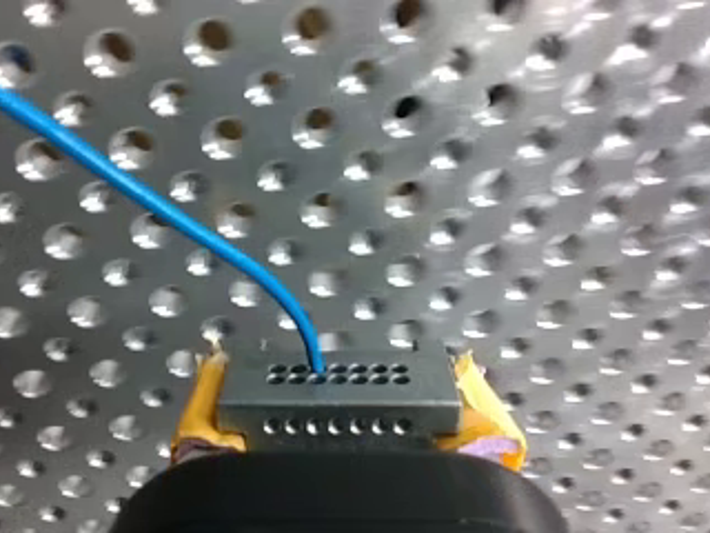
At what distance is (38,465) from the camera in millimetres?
190

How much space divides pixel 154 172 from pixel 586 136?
0.099 meters

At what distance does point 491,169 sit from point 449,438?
7.0cm

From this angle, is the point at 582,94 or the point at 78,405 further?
the point at 78,405

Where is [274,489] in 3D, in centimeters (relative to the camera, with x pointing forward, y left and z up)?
(7.6, 0.9, -2.6)

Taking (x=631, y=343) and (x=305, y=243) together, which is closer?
(x=305, y=243)

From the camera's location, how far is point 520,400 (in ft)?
0.658

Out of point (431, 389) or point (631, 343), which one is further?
point (631, 343)

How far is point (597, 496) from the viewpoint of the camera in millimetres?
229

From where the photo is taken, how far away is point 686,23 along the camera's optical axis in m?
0.148

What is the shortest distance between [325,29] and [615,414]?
14.5cm

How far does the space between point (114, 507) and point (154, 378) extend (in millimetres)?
55

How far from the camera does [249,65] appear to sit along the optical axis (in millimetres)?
139

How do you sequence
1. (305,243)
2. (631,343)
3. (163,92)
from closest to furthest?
(163,92) < (305,243) < (631,343)

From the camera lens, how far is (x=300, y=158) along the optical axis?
0.151m

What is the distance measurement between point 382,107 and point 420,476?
3.59 inches

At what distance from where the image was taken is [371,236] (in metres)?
0.165

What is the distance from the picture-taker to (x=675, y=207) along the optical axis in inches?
6.77

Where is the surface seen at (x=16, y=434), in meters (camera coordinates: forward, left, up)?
(0.182, 0.094, -0.047)

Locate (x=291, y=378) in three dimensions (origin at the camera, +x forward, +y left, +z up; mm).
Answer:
(118, 11, -20)

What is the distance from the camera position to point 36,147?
14.3 cm

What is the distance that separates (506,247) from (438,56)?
5.2 centimetres

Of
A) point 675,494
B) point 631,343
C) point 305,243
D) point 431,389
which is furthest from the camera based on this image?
point 675,494
